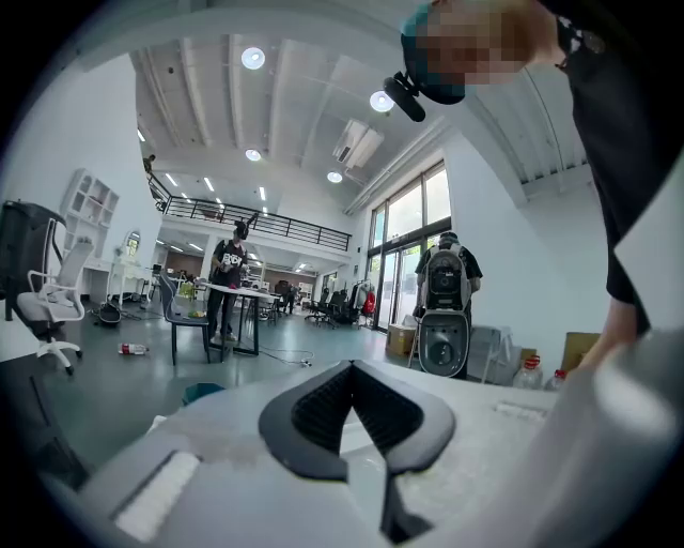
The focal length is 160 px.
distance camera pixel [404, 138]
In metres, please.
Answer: 3.6
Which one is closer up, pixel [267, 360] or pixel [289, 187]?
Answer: pixel [267, 360]
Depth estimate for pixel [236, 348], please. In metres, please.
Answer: 1.6
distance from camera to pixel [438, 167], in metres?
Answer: 3.1
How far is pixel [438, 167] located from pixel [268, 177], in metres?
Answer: 6.2
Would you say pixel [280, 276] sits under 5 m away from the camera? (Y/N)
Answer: N
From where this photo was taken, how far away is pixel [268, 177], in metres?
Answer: 5.6
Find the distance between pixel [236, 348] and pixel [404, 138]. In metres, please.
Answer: 5.9
